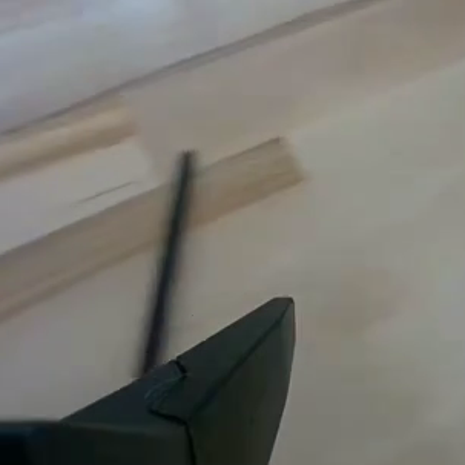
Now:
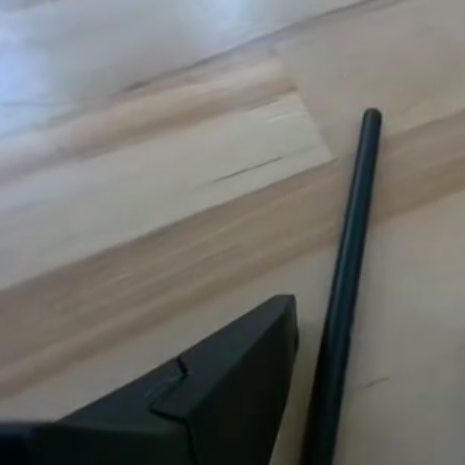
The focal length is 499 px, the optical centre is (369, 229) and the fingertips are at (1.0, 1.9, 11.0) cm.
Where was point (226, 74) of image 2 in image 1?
[82, 120]
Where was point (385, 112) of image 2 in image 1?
[200, 150]
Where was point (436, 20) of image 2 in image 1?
[239, 79]
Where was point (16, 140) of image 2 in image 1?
out of view
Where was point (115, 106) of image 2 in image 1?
out of view
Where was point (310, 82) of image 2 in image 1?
[147, 125]
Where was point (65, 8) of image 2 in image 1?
out of view
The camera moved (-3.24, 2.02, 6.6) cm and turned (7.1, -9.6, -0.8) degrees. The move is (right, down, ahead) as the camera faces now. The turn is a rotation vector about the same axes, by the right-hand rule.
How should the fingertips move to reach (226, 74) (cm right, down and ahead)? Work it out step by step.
Match in image 1: (82, 120)
Lens distortion: small
With the camera's turn undone = (82, 120) rotated by (-7.1, 9.6, 0.8) degrees = (189, 186)
Disparity in y = 186 - 74 = 112 px
Pixels from centre = 186 - 229 = -43 px
Depth = (focal length * move down - pixels from centre * move ahead) / disparity = (499 * 2.02 - (-43) * 6.6) / 112 = (1007.98 - (-283.8)) / 112 = 1291.78 / 112 = 11.5 cm
Right of the camera = (x - centre x) * depth / focal length = (226 - 369) * 11.5 / 499 = -3.3 cm
Down from the camera = (y - centre y) * depth / focal length = (74 - 229) * 11.5 / 499 = -3.6 cm
Offset = (right, down, depth) - fingertips = (-3.3, -3.6, 11.5) - (1.0, 1.9, 11.0) = (-4.3, -5.5, 0.5) cm
Would the fingertips close on that exact spot? no
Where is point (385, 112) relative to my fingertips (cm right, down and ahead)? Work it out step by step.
Match in image 1: (200, 150)
Lens distortion: small
With the camera's turn undone = (200, 150) rotated by (-7.1, 9.6, 0.8) degrees = (291, 213)
Disparity in y = 213 - 112 = 101 px
Pixels from centre = 213 - 229 = -16 px
Depth = (focal length * move down - pixels from centre * move ahead) / disparity = (499 * 2.02 - (-16) * 6.6) / 101 = (1007.98 - (-105.6)) / 101 = 1113.58 / 101 = 11.0 cm
Right of the camera = (x - centre x) * depth / focal length = (385 - 369) * 11.0 / 499 = 0.4 cm
Down from the camera = (y - centre y) * depth / focal length = (112 - 229) * 11.0 / 499 = -2.6 cm
Offset = (right, down, depth) - fingertips = (0.4, -2.6, 11.0) - (1.0, 1.9, 11.0) = (-0.6, -4.5, 0.0) cm
Would the fingertips close on that exact spot? no
